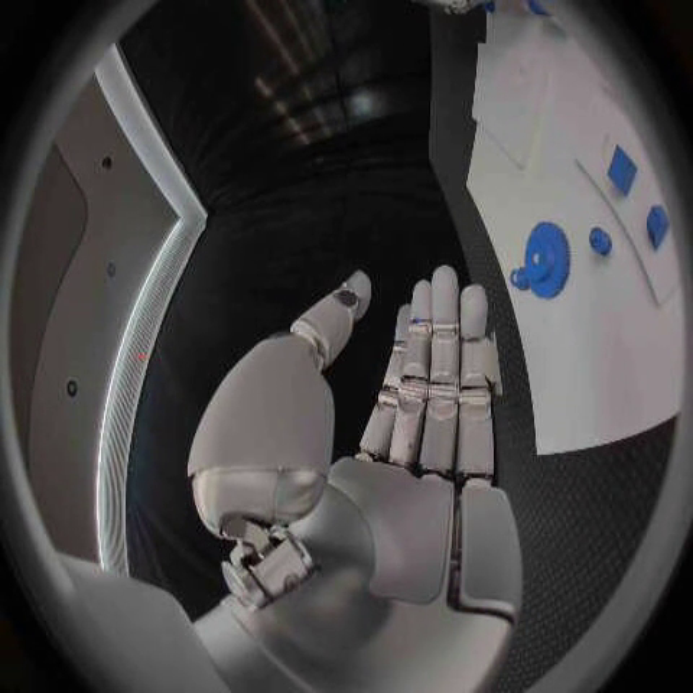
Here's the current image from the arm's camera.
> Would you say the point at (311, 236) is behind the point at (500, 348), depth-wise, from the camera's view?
Yes
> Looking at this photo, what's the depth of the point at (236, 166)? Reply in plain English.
Maybe 41.5 inches.
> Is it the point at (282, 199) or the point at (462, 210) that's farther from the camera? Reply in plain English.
Farther: the point at (282, 199)
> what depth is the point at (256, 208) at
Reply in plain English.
Roughly 47.2 inches.
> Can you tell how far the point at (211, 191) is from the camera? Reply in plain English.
It's 46.3 inches away.
